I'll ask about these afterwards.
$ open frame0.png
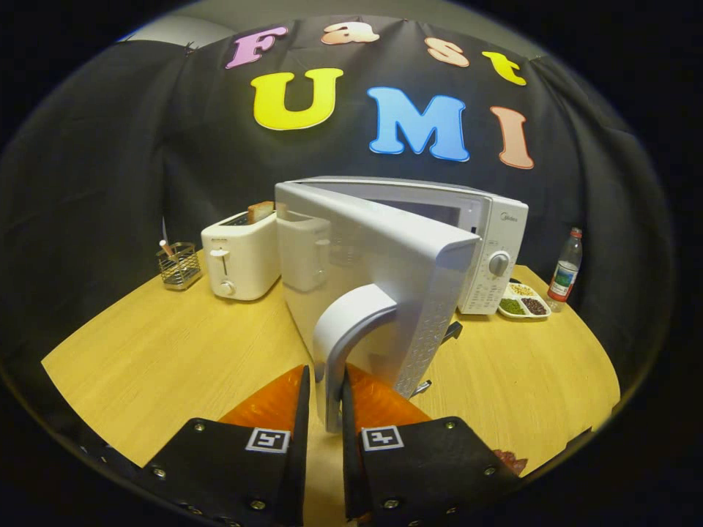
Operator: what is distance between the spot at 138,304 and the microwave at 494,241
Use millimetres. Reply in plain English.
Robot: approx 740 mm
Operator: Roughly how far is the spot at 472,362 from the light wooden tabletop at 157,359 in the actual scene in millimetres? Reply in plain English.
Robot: That's roughly 488 mm.
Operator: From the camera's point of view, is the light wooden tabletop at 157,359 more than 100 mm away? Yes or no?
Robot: Yes.
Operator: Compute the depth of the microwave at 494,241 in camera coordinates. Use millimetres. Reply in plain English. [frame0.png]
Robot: Roughly 321 mm.
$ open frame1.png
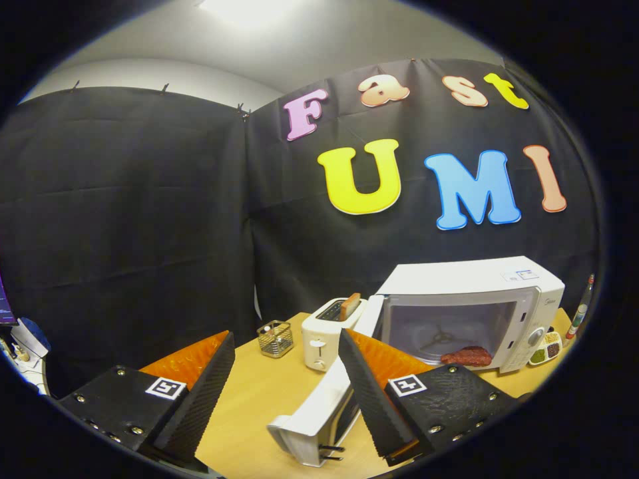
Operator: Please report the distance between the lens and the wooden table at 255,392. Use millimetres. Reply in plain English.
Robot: Estimated at 366 mm.
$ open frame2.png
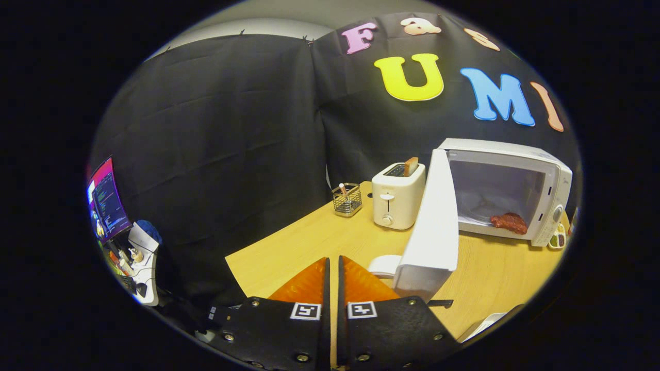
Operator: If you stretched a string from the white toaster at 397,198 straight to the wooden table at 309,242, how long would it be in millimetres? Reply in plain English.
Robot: 286 mm or so.
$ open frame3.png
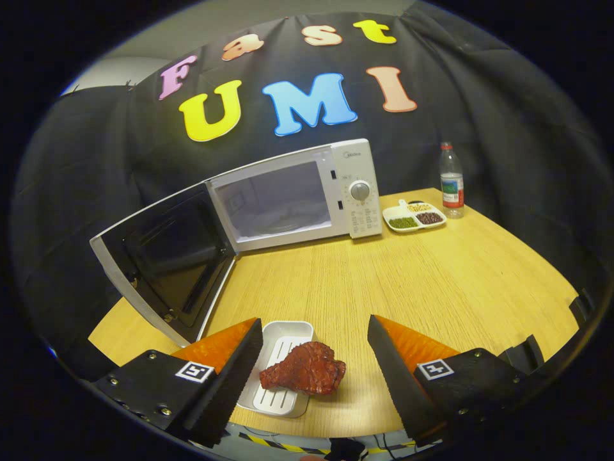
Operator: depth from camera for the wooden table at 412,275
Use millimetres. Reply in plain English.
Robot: Depth: 309 mm.
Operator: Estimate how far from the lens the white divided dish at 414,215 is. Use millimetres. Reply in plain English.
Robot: I'd say 491 mm.
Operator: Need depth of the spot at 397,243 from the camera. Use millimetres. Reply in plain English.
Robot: The depth is 411 mm.
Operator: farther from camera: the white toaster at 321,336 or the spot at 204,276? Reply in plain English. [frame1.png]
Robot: The spot at 204,276.
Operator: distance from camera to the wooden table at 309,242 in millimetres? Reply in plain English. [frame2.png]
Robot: It's roughly 477 mm from the lens.
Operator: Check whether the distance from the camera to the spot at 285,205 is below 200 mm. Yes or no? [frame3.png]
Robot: No.
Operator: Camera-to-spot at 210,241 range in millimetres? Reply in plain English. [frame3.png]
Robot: Maybe 431 mm.
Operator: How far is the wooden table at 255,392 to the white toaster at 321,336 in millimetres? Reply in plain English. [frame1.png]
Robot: Straight line: 229 mm.
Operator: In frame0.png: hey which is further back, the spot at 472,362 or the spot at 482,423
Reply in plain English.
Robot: Farther: the spot at 472,362
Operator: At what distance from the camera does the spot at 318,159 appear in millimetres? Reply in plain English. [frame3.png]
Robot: I'd say 398 mm.
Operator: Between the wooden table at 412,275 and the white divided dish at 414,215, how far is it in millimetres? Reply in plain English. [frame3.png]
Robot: That's roughly 248 mm.
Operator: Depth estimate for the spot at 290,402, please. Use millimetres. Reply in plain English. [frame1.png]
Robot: Roughly 334 mm.
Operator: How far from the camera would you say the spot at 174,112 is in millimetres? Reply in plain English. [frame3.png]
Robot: 697 mm from the camera.
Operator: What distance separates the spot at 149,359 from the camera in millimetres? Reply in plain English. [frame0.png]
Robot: The depth is 251 mm.
